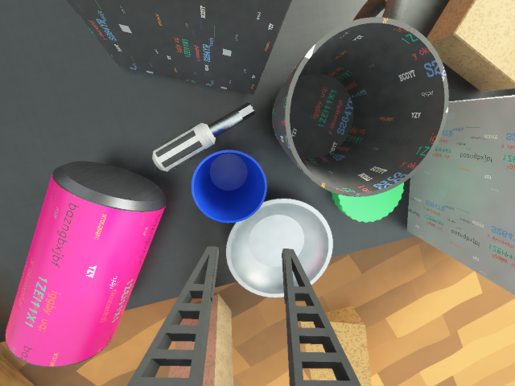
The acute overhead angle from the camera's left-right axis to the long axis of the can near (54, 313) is 65 degrees.
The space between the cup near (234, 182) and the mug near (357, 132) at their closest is 0.017 meters.
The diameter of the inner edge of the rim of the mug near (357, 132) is 0.078 meters.
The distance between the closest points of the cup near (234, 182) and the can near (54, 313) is 0.025 meters.
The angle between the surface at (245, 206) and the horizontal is 83 degrees.
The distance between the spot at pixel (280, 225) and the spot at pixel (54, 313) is 0.159 meters.
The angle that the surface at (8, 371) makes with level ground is 90 degrees.
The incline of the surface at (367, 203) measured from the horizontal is 0 degrees.
